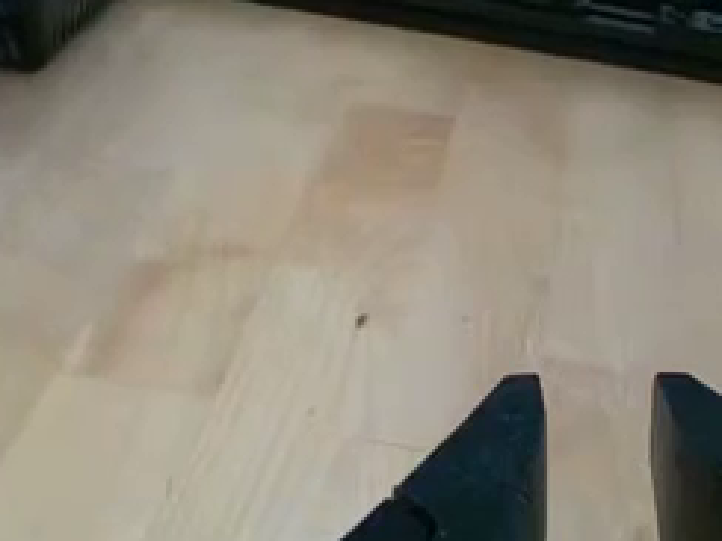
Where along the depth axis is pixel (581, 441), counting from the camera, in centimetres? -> Maybe 27.9 centimeters.
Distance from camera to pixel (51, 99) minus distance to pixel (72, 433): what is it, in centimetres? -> Close to 11.4 centimeters.
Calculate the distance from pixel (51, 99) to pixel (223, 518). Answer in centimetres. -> About 20.5 centimeters apart.
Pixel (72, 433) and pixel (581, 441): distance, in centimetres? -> Estimated: 14.3 centimeters.
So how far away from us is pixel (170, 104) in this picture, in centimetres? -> 39.3 centimeters, roughly.
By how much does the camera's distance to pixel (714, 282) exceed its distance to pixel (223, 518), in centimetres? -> Around 6.9 centimeters, I think.
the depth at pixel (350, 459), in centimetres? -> About 27.4 centimeters.
